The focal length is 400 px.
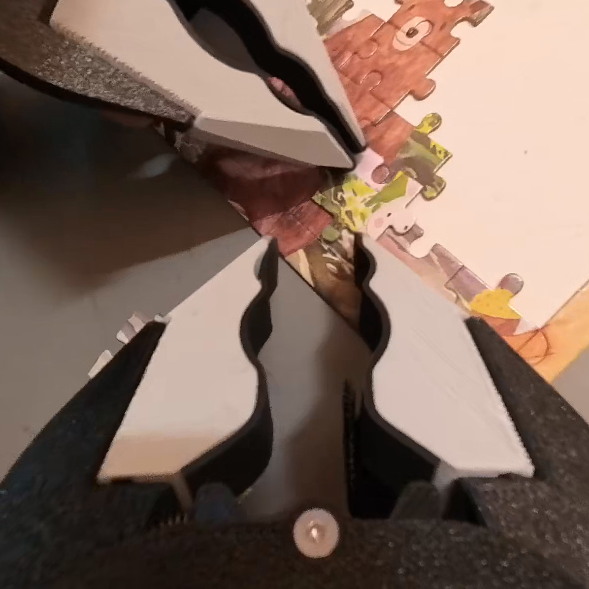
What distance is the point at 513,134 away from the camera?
151mm

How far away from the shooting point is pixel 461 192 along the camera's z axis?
0.503 feet

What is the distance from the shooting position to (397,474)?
0.236 feet

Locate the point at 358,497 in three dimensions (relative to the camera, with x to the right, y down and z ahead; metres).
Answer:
(0.024, 0.073, 0.145)

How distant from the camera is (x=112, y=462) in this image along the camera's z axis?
6.7 centimetres

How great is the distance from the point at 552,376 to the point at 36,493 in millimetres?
147

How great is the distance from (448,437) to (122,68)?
12.1cm

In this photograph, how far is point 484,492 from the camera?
0.193ft

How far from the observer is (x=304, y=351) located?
16.0cm

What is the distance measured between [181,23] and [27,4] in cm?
3.7

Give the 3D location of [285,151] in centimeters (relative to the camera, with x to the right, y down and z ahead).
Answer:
(-0.2, -5.1, 14.1)

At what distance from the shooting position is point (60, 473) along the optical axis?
6.6cm

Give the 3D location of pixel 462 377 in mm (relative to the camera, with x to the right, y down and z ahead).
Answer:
(34, 16, 77)

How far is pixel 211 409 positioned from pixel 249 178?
13.0cm

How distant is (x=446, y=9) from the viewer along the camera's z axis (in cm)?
16.7

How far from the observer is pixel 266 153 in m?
0.14
